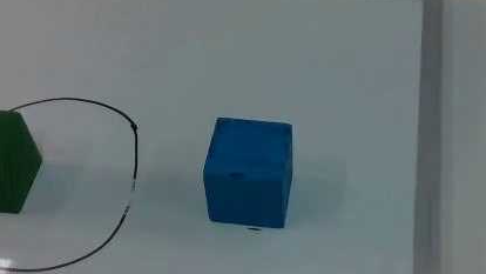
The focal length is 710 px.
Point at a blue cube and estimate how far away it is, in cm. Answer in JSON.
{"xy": [248, 172], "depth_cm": 43.1}
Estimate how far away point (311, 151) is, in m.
0.509
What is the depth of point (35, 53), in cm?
58.6
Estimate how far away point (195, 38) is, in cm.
59.2
